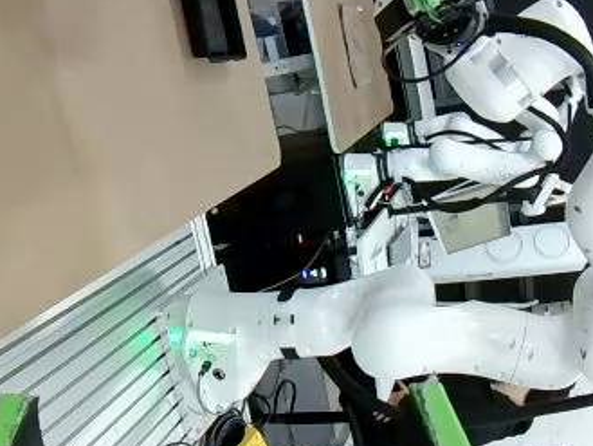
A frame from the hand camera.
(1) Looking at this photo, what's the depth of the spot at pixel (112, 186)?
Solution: 26.4 inches.
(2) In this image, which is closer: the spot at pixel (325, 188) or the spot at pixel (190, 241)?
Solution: The spot at pixel (190, 241).
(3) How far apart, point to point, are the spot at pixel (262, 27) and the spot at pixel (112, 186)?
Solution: 70.8 inches.
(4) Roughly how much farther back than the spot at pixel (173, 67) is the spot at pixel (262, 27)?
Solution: 59.4 inches.
